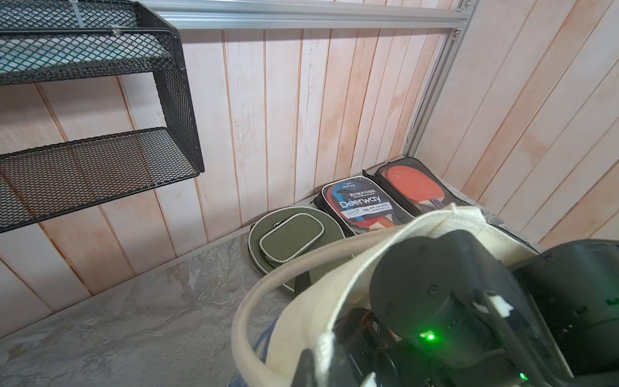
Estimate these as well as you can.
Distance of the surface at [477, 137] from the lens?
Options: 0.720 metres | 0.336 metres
0.720 metres
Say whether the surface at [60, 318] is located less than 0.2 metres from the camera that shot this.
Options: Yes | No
No
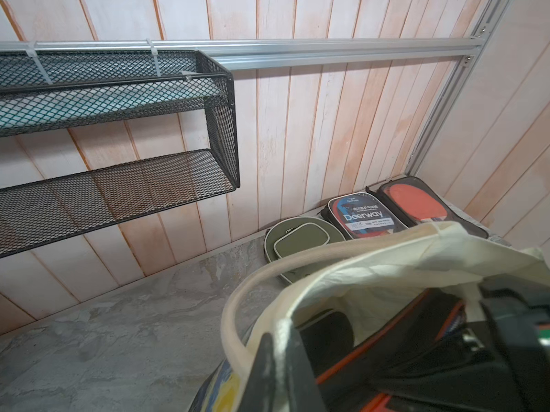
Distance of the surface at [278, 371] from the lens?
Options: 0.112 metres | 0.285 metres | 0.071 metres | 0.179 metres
0.071 metres
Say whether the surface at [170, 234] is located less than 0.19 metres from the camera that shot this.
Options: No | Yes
No
